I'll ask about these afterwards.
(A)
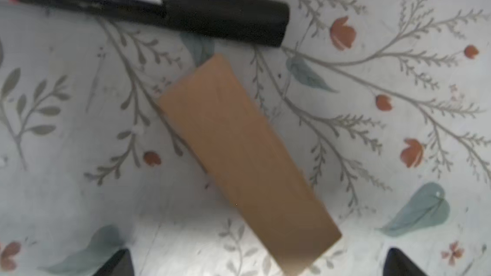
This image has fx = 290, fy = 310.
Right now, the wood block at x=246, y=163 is 3.1 centimetres from the gripper tips.
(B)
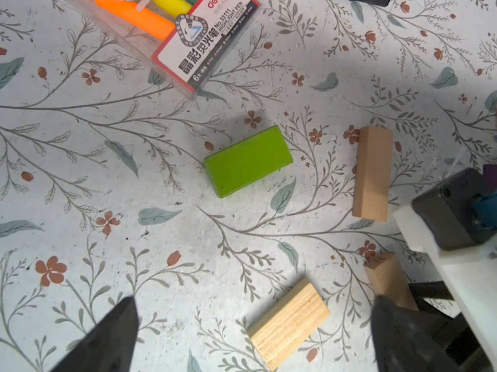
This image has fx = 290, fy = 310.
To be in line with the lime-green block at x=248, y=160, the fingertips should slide 0.2 centimetres to the left.
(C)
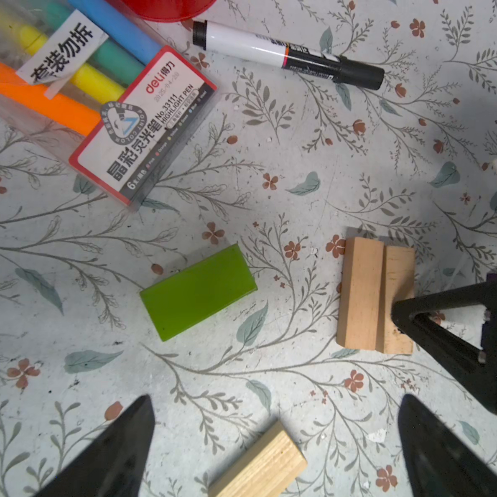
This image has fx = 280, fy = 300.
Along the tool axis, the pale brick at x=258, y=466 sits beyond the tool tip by 4.2 centimetres.
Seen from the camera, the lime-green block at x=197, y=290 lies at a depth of 16.3 centimetres.
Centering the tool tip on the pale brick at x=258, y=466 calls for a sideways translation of 1.0 centimetres to the left.
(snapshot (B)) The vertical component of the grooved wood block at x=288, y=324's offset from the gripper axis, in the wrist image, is 12.1 centimetres down.
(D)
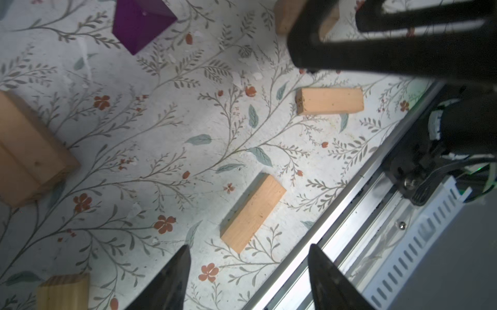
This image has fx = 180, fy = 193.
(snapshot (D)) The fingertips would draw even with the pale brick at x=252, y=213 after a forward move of 6.9 centimetres.
